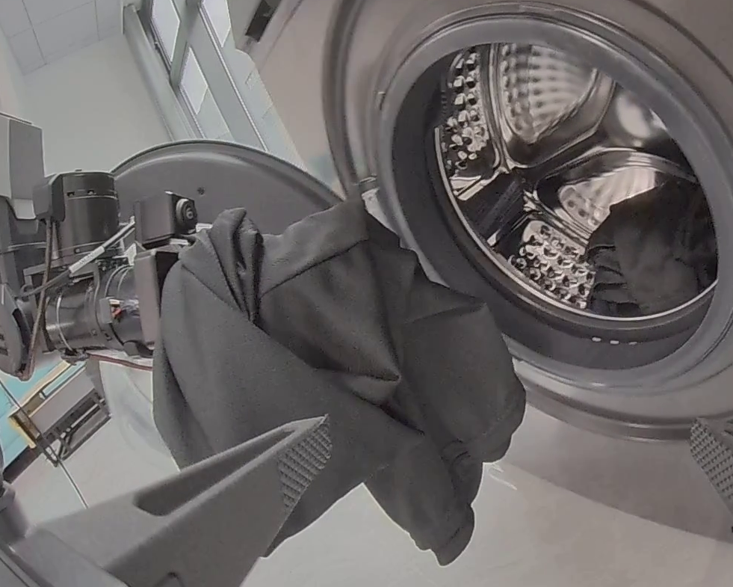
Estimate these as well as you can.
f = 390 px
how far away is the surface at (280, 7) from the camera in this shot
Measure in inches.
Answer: 12.3 in
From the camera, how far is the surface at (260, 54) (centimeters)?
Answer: 40.1 cm
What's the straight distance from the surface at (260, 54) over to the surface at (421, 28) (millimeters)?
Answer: 260 mm
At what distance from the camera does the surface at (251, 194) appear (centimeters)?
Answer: 39.4 cm
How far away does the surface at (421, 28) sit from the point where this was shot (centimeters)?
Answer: 21.7 cm
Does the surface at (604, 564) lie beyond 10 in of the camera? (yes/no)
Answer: yes
